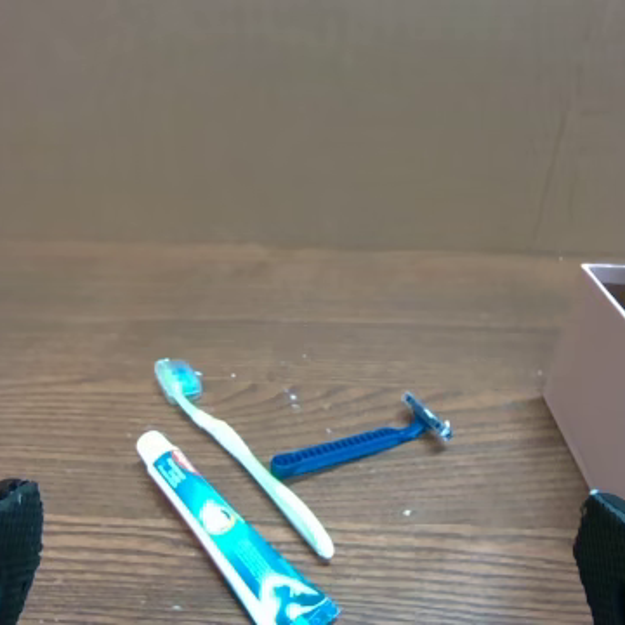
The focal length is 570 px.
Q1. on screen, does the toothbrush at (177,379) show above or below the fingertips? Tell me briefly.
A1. The toothbrush at (177,379) appears above the fingertips in the picture.

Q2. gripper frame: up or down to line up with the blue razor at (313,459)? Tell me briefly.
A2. Move the gripper down.

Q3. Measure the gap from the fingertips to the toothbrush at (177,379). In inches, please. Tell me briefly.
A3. Distance from the fingertips to the toothbrush at (177,379): 11.8 inches.

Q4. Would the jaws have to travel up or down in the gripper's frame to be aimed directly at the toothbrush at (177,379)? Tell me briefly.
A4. Move the gripper down.

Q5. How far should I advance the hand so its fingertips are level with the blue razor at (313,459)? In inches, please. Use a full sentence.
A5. Projected onto the approach axis, the distance from the fingertips to the blue razor at (313,459) comes to 7.3 inches.

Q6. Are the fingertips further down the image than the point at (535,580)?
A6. No.

